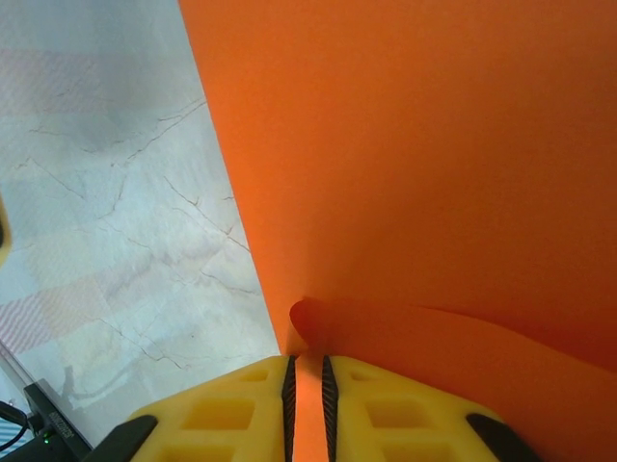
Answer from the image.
Question: Say the depth of the point at <152, 53>.
Answer: The point at <152, 53> has a depth from the camera of 10.3 cm.

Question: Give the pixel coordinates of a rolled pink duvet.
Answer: I can't answer that: there isn't a rolled pink duvet in the photo.

Question: Quick one: depth of the point at <207, 192>?
Answer: Seen from the camera, the point at <207, 192> lies at a depth of 10.5 cm.

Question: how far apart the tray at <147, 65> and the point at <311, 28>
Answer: I can't see the tray here.

Question: How much distance separates the camera from the paper at <415, 164>?
Answer: The paper at <415, 164> lies at roughly 6.5 cm from the camera.

